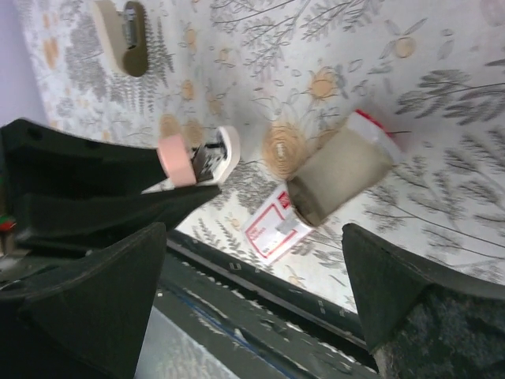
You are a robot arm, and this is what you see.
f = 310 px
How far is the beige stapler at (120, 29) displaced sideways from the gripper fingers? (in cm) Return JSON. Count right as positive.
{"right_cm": -12.5}
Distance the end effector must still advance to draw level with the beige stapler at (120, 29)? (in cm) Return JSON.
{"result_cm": 21.5}
